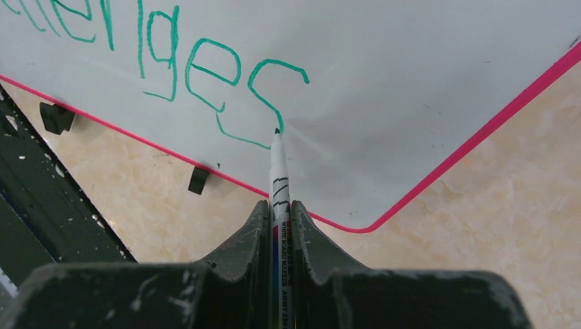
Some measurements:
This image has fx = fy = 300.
depth diff the spot at (x=505, y=277) - the spot at (x=192, y=72) (mm) ... 111
measured distance the spot at (x=533, y=123) to the spot at (x=192, y=72) (mm) ... 306
farther object (the spot at (x=71, y=196) | the spot at (x=231, y=93)) ... spot at (x=71, y=196)
larger camera distance the spot at (x=533, y=123) or the spot at (x=304, y=94) ... spot at (x=533, y=123)
the spot at (x=539, y=59) range from camera (mm) ... 120
direct distance the spot at (x=539, y=59)–the spot at (x=71, y=196) (mm) ... 383
